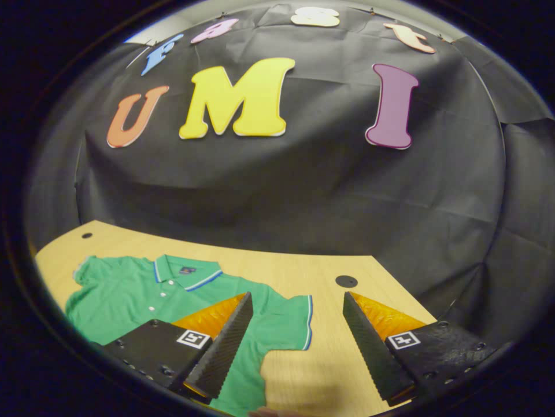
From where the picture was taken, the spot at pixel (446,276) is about 36 cm away.
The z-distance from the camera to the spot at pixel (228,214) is 53 cm.
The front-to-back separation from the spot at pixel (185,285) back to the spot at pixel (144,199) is 22 cm.
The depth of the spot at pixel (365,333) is 8 cm.
